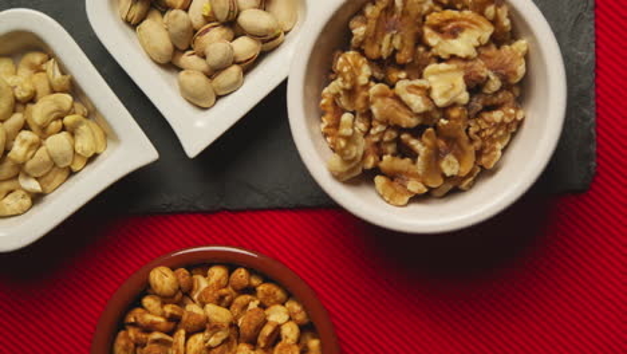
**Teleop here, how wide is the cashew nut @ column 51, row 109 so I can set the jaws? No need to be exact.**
Roughly 1 centimeter

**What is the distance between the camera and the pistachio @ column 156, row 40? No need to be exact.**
Roughly 59 centimeters

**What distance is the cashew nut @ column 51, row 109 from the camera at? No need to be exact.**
Roughly 59 centimeters

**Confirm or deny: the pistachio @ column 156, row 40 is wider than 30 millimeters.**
No

